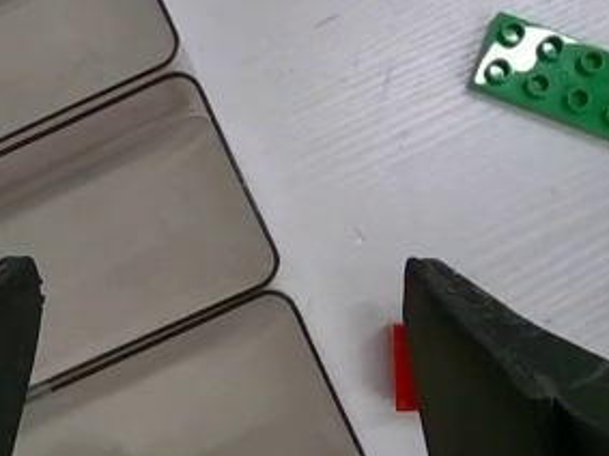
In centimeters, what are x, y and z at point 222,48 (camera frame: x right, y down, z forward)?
(-3.4, -7.3, 33.8)

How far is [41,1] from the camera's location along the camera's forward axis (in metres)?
0.338

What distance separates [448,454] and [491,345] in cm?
2.4

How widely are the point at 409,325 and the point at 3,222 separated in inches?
9.21

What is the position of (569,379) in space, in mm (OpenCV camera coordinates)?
(28, 16, 92)

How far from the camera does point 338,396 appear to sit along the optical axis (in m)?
0.330

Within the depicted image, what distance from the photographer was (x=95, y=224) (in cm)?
33.3

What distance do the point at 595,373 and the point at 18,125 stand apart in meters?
0.288

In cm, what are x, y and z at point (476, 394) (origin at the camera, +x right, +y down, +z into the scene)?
(2.0, 2.0, 10.3)

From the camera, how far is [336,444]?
1.079 ft

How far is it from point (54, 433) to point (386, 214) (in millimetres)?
156

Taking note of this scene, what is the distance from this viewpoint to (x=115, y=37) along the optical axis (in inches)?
13.30

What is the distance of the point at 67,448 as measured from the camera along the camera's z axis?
12.87 inches

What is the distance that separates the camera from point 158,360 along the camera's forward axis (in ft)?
1.082

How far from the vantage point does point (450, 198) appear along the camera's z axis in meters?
0.336

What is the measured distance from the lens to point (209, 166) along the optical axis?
0.335 metres

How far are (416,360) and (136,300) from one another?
8.26 inches

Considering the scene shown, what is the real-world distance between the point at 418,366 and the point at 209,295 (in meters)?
0.203
